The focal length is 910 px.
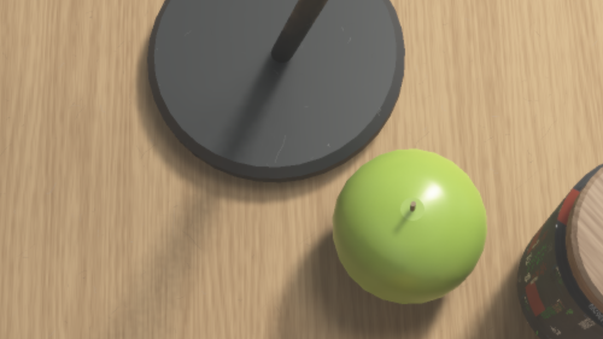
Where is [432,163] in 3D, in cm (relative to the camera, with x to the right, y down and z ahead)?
(6.4, -0.3, 44.3)

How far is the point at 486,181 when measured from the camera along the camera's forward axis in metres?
0.504

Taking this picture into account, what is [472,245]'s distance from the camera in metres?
0.436

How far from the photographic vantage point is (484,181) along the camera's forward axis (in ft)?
1.654

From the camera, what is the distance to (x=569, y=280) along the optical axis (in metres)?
0.375

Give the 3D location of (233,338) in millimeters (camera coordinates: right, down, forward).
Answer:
(-37, 91, 490)

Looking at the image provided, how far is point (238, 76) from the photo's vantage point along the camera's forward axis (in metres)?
0.513

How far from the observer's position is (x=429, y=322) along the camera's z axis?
48.4 centimetres

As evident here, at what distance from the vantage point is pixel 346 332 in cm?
48.6

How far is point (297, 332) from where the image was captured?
488 millimetres

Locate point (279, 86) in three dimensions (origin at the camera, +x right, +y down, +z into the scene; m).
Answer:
(-0.012, -0.046, 0.510)

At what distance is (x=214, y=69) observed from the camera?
515 mm

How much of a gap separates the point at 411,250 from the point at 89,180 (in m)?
0.197

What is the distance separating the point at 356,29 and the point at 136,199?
0.155 meters
